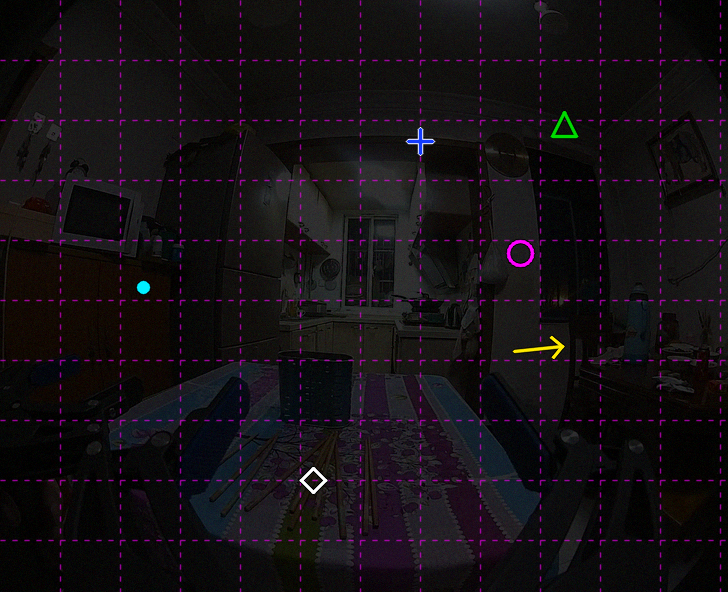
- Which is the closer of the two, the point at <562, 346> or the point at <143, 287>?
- The point at <143, 287>
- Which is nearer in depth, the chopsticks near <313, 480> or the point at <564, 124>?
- The chopsticks near <313, 480>
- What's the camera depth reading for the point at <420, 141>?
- 5.5 feet
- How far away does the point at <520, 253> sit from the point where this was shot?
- 5.3 feet
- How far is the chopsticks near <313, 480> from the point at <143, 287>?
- 3.4 feet
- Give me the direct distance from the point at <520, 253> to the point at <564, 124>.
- 4.4 feet
